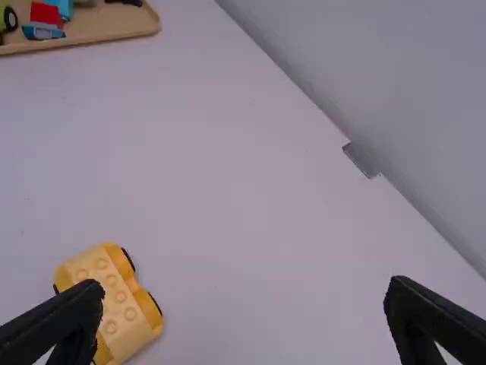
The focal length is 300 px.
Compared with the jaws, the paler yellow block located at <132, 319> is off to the left.
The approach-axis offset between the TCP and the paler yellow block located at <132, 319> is 9.2cm.
